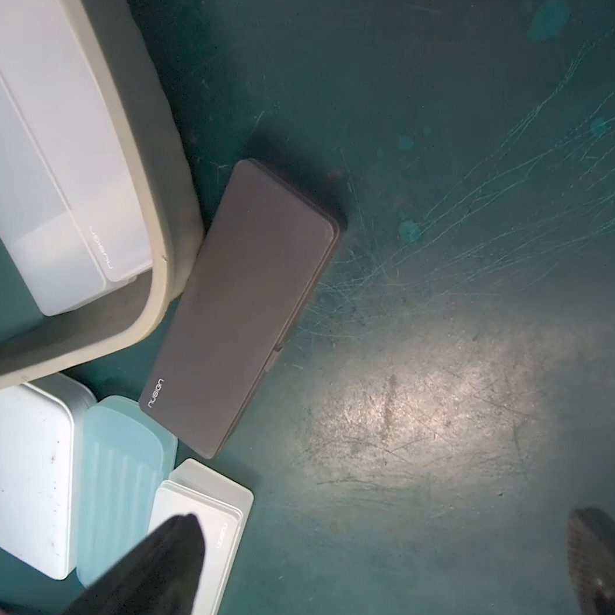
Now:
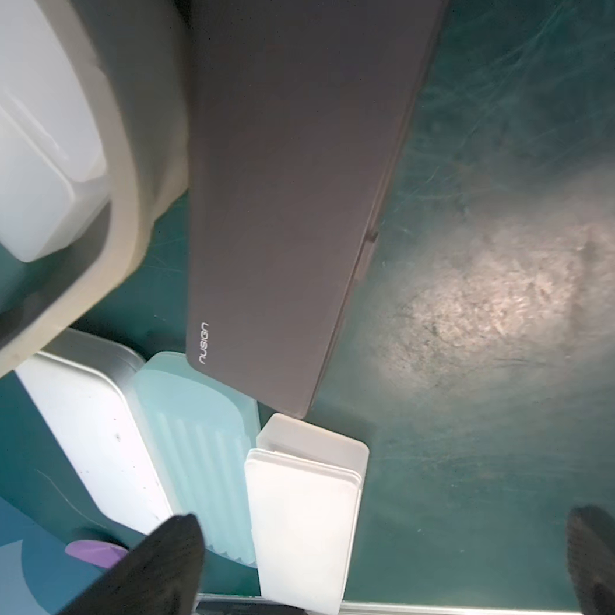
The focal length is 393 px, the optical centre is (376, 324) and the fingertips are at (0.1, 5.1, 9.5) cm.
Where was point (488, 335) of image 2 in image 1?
[340, 420]
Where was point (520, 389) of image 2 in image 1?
[356, 460]
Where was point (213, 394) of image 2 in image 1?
[146, 433]
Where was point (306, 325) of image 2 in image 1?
[228, 393]
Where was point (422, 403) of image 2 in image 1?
[296, 462]
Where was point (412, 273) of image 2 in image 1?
[300, 373]
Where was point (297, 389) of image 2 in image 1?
[212, 432]
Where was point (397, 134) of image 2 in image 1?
[302, 295]
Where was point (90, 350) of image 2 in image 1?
[58, 385]
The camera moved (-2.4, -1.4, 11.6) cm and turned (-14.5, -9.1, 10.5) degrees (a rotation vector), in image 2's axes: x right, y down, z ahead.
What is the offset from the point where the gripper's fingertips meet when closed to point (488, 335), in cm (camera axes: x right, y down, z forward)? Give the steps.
In image 1: (340, 420)
Lens distortion: small
With the camera's turn undone = (340, 420) rotated by (14.5, 9.1, -10.5) degrees = (411, 318)
Disparity in x = 411 − 488 = -77 px
Pixels from centre = 411 − 376 = 35 px
Depth = (focal length × move right − pixels from centre × move ahead) / disparity = (393 × (-2.4) − 35 × 11.6) / (-77) = (-943.2 − 406) / (-77) = -1349.2 / (-77) = 17.5 cm
Right of the camera = (x − centre x) × depth / focal length = (488 − 376) × 17.5 / 393 = 5.0 cm
Down from the camera = (y − centre y) × depth / focal length = (335 − 324) × 17.5 / 393 = 0.5 cm
From the fingertips = (right, down, depth) − fingertips = (5.0, 0.5, 17.5) − (0.1, 5.1, 9.5) = (4.9, -4.6, 8.0) cm
Between the fingers? no
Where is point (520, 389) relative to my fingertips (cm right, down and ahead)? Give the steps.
In image 1: (356, 460)
Lens distortion: small
With the camera's turn undone = (356, 460) rotated by (14.5, 9.1, -10.5) degrees = (433, 352)
Disparity in x = 433 − 520 = -87 px
Pixels from centre = 433 − 376 = 57 px
Depth = (focal length × move right − pixels from centre × move ahead) / disparity = (393 × (-2.4) − 57 × 11.6) / (-87) = (-943.2 − 661.2) / (-87) = -1604.4 / (-87) = 18.4 cm
Right of the camera ≈ 6.8 cm
Down from the camera ≈ 2.8 cm
From the fingertips = (right, down, depth) − fingertips = (6.8, 2.8, 18.4) − (0.1, 5.1, 9.5) = (6.7, -2.3, 8.9) cm
Between the fingers? no
